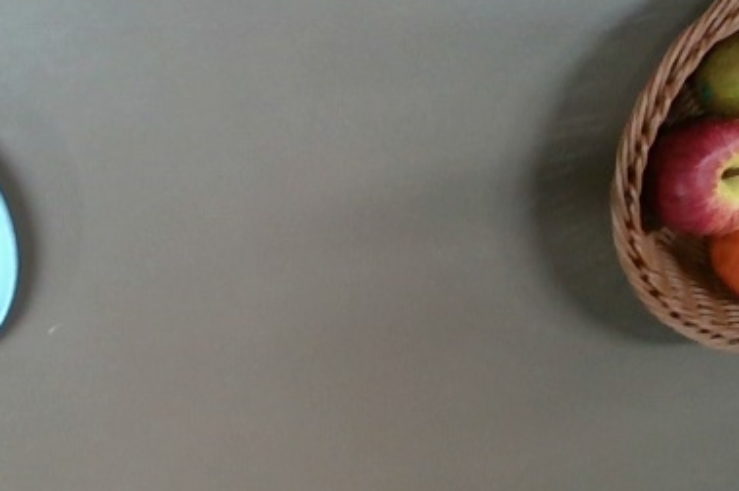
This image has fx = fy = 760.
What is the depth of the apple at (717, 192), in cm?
44.2
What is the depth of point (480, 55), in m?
0.47
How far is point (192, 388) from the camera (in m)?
0.56
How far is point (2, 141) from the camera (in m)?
0.49
